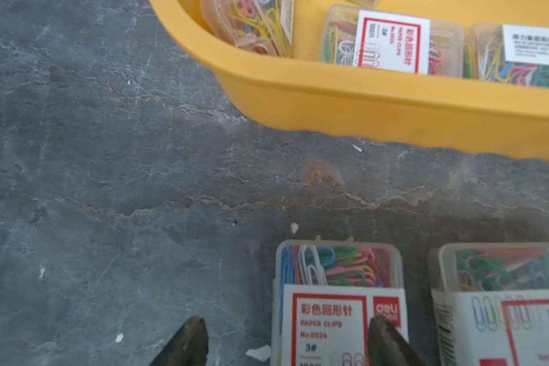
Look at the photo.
[request] Do we move right or left to line up with the end case at pixel (328, 302)?
1. right
2. left
[reply] 1
[request] Project the fingertip-to-end case at pixel (328, 302) vector onto the approach axis: how long is it?
1. 4.4 cm
2. 2.4 cm
3. 1.3 cm
[reply] 3
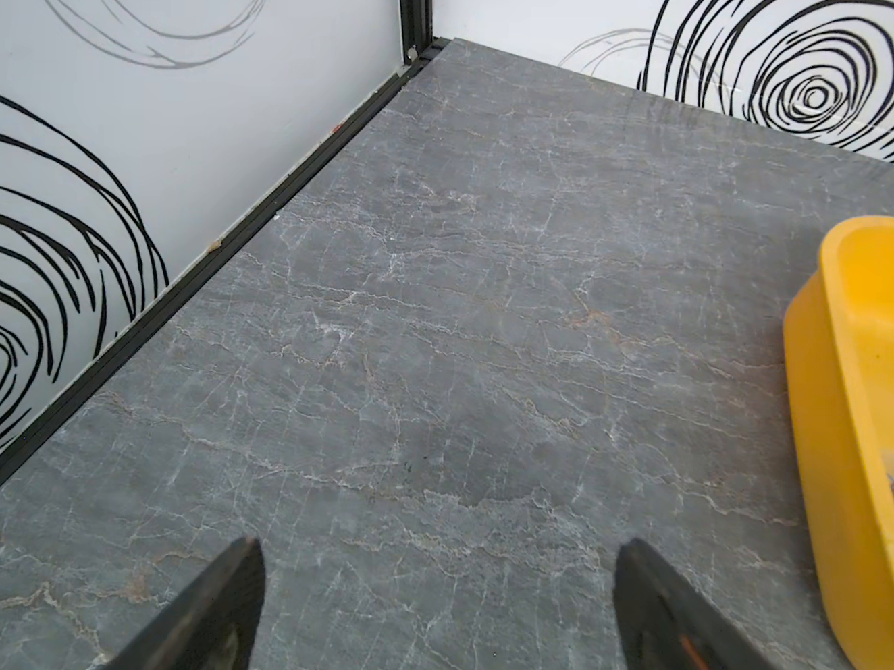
[request] Do we move right or left to line up with the box at pixel (848, 378)?
1. right
2. left
[reply] 1
[request] Project the fingertip-to-box at pixel (848, 378) vector onto the approach axis: how long is it?
1. 6.0 cm
2. 11.1 cm
3. 20.7 cm
4. 38.5 cm
[reply] 2
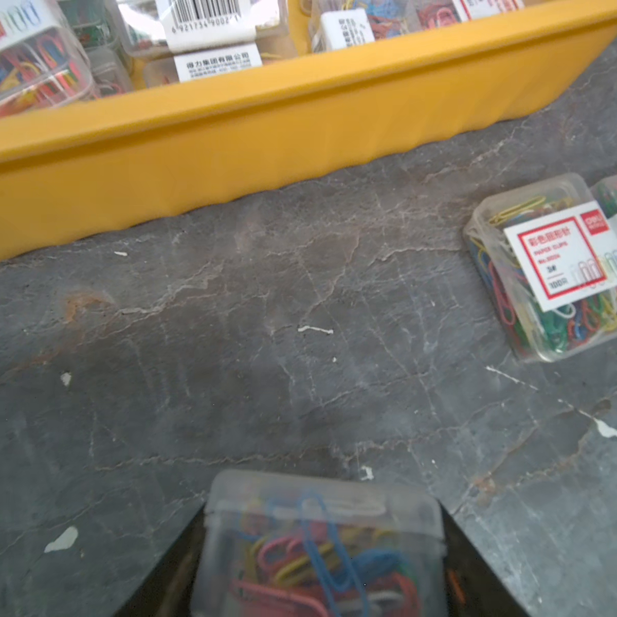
[request] Do we move right or left to line up with the storage box at pixel (206, 149)?
1. right
2. left
[reply] 2
[request] Project the fingertip-to-storage box at pixel (206, 149) vector onto the approach axis: how long is it?
1. 11.4 cm
2. 6.0 cm
3. 21.4 cm
[reply] 2
